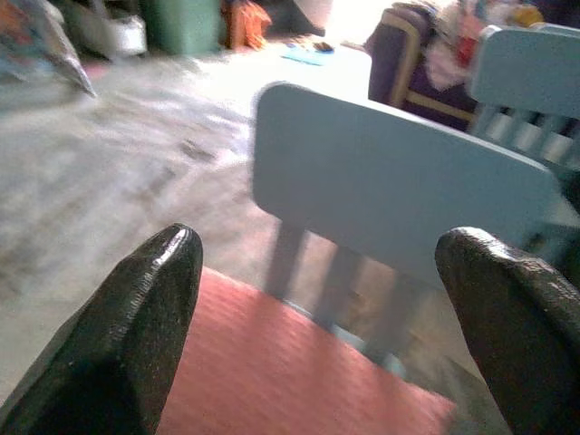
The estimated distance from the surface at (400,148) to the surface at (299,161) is 0.13m.
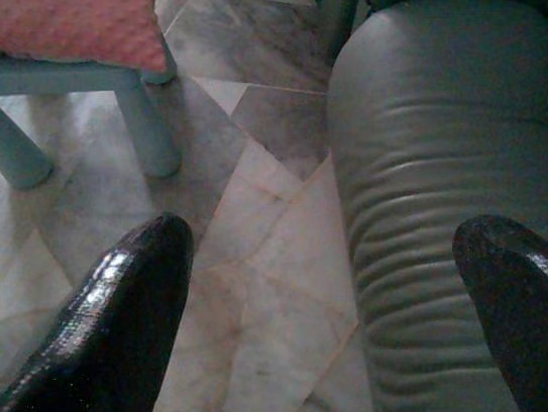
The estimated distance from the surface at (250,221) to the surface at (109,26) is 0.44m.
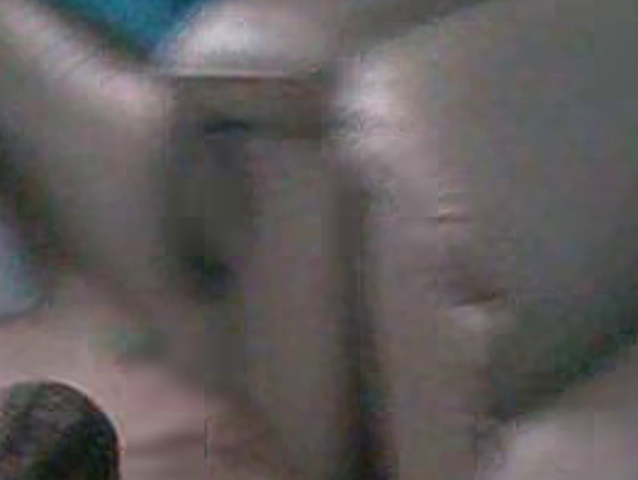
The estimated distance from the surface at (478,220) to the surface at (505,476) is 0.16m.
